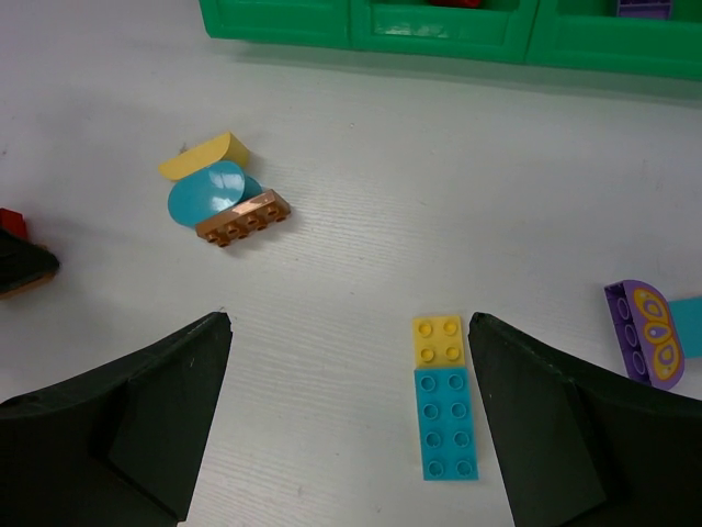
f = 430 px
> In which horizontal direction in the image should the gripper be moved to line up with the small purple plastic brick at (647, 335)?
right
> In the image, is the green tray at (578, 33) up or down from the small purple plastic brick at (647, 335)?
up
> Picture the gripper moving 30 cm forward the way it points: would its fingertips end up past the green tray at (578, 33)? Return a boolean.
true
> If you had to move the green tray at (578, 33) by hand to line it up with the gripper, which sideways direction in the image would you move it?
left
